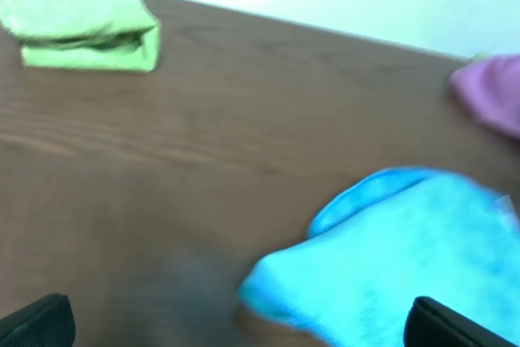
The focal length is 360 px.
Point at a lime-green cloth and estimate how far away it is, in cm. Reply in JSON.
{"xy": [85, 27], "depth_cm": 34.6}
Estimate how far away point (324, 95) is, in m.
0.47
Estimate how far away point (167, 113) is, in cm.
36.6
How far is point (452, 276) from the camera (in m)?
0.31
